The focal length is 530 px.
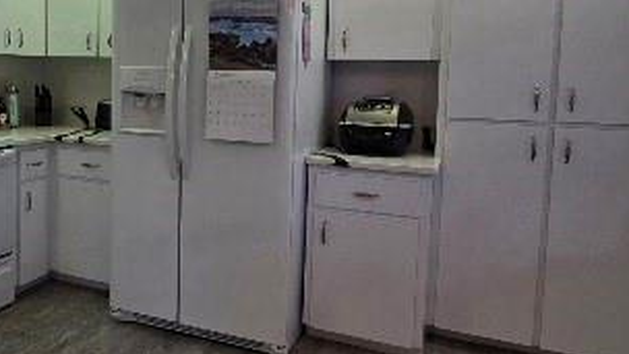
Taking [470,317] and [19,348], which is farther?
[470,317]

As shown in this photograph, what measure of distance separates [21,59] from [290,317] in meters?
2.59

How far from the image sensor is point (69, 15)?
3.14 meters

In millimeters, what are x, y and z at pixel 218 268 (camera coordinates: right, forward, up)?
(-484, 2577, -427)

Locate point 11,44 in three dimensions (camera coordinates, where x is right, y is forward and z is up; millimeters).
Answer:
(-1885, 2924, 813)

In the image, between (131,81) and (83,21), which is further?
(83,21)

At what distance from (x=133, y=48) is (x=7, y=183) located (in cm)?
103

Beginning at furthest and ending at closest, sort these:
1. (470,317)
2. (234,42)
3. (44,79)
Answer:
(44,79) > (470,317) > (234,42)

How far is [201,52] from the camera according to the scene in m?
2.39

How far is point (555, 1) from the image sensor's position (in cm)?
252

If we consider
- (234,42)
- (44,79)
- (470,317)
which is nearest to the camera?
(234,42)

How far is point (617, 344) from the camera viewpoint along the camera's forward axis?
2.71 metres

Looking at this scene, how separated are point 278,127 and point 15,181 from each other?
154cm

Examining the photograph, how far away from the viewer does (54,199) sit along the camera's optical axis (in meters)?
3.02

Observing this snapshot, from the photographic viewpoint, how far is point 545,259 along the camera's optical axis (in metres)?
2.71

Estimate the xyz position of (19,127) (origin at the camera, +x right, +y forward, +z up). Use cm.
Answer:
(-204, 332, 33)

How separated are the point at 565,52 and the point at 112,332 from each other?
2.53 metres

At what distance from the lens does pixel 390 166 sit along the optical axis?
255 centimetres

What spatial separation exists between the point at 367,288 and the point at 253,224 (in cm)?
62

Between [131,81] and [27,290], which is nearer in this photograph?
[131,81]

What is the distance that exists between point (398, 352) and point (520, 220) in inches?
33.2

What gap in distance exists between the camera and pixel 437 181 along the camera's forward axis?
2.71 metres

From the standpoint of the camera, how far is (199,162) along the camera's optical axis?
2493 millimetres
